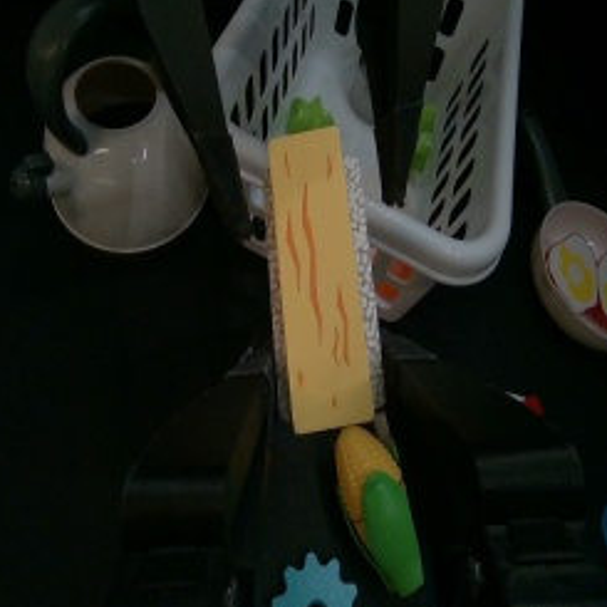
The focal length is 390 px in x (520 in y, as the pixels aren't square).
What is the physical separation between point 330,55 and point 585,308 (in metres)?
0.268

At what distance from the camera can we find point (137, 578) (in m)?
0.068

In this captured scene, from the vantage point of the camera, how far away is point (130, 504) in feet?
0.232

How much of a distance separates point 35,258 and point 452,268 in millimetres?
262

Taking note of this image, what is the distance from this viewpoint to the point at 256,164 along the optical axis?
194mm

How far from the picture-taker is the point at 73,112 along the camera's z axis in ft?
0.749

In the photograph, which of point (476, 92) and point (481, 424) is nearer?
point (481, 424)

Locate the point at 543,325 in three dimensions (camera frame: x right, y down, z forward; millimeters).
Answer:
(187, 13, 298)

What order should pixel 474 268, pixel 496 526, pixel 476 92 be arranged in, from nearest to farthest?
pixel 496 526 < pixel 474 268 < pixel 476 92

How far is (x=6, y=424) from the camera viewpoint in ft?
0.718

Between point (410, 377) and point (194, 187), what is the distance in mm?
209

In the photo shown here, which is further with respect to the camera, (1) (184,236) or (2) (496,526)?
(1) (184,236)

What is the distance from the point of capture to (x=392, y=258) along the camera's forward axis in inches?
8.31

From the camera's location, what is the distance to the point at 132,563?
0.229ft

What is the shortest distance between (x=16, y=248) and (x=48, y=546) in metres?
0.149

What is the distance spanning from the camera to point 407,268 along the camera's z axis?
21.3cm

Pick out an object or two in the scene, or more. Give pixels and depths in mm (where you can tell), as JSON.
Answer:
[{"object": "sushi", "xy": [320, 278]}, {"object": "white kettle", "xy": [115, 152], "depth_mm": 235}]

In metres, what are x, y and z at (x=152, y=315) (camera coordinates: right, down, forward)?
(-0.100, 0.006, 0.258)
